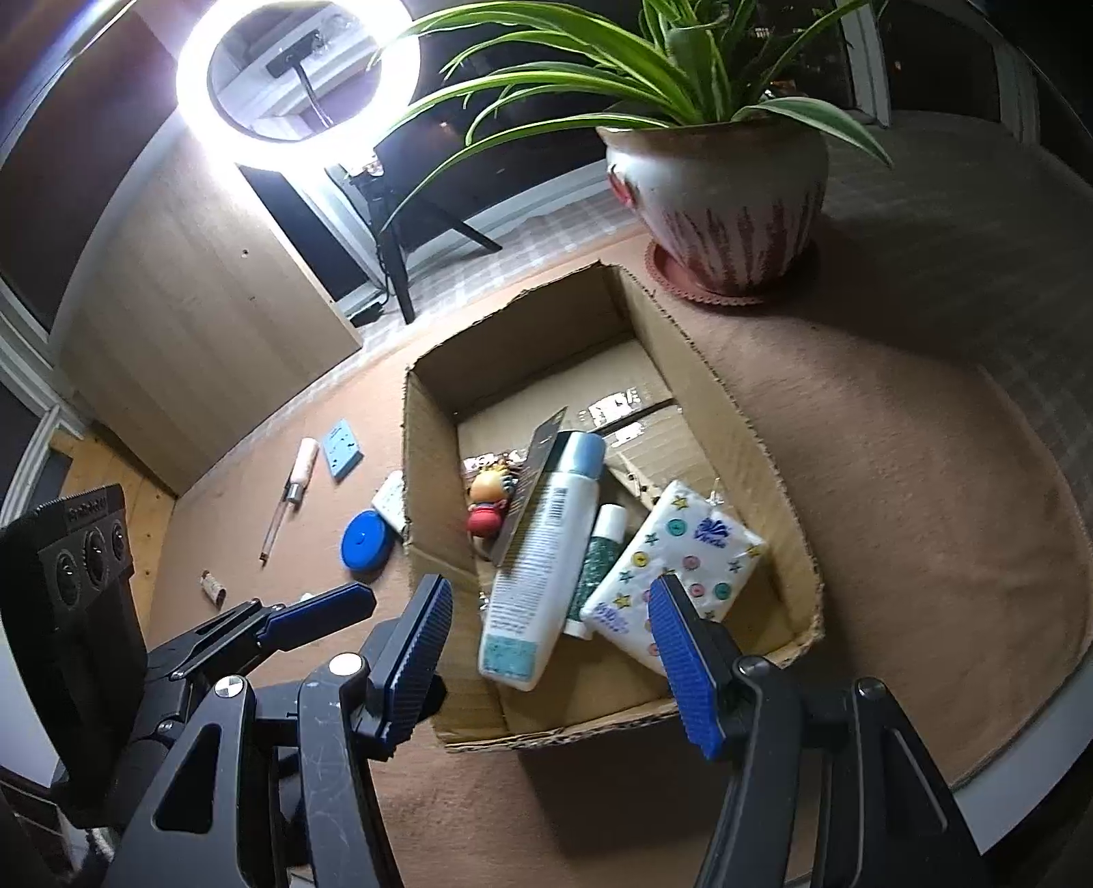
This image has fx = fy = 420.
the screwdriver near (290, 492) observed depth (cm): 37.8
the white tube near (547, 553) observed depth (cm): 20.9
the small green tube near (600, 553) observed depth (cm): 20.9
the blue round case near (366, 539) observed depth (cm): 29.9
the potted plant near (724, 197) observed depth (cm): 19.2
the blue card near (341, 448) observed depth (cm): 38.5
